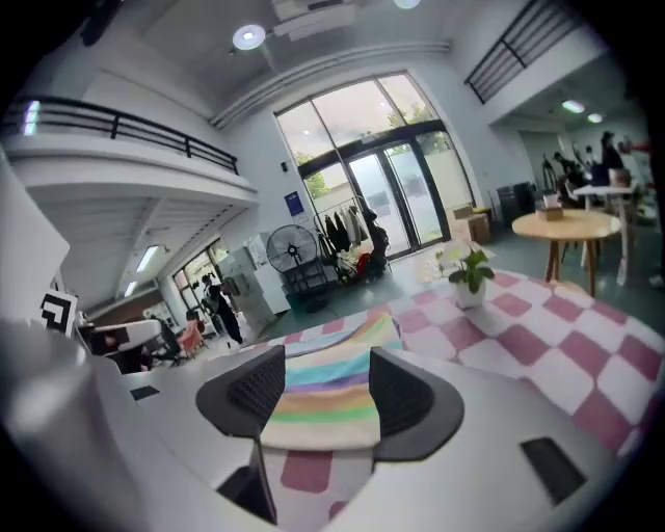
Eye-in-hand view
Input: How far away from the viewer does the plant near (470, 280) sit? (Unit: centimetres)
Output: About 22.9 centimetres.
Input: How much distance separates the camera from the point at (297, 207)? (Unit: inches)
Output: About 118.9 inches.
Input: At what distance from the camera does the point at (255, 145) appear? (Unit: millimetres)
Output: About 2792 millimetres.
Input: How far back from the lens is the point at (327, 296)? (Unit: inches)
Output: About 113.6 inches.
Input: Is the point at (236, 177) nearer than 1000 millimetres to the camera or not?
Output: No.
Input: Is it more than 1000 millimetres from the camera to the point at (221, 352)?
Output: Yes.
